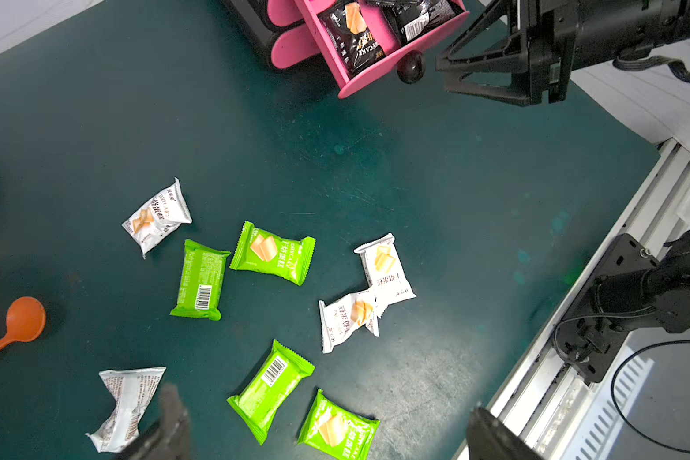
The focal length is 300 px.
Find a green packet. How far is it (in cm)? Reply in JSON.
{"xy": [268, 254], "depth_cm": 33.6}
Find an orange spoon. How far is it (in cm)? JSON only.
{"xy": [27, 315], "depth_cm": 29.7}
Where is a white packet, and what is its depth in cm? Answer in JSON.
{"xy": [133, 384], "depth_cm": 28.4}
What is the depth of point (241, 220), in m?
0.362
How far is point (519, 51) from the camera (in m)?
0.238
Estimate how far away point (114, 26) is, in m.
0.409
